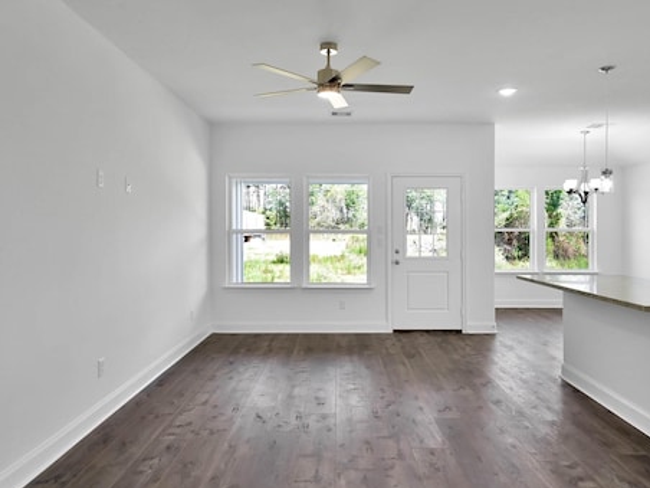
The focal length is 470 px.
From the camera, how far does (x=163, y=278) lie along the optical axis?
4.38 meters

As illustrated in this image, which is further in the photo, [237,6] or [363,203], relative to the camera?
[363,203]

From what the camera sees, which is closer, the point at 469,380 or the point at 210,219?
the point at 469,380

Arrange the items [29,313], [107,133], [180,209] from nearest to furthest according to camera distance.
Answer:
[29,313] → [107,133] → [180,209]

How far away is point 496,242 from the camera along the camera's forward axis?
26.3 ft

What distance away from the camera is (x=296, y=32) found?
10.4 feet

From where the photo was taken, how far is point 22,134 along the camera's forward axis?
244cm

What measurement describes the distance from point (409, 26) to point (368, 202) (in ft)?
9.83

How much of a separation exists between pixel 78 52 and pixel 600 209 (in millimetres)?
8039

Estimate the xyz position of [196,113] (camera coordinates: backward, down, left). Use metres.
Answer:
(-5.30, -1.49, 1.46)

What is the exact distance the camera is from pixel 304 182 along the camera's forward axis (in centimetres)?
592

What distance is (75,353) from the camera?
2.96 meters

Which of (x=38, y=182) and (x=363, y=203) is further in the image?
(x=363, y=203)

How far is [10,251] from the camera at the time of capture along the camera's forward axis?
7.72ft

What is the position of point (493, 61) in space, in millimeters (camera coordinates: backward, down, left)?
(-3710, -1470, -1361)

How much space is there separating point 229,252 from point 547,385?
12.6 ft

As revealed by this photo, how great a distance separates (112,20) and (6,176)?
4.35ft

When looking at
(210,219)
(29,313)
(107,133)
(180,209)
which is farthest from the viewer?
(210,219)

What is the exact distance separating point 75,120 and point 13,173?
70 cm

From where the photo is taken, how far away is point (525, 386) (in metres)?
3.90

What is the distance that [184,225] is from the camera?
499 centimetres

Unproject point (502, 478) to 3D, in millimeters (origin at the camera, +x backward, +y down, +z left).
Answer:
(-2444, 1226, -931)

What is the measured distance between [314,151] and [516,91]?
2477 millimetres
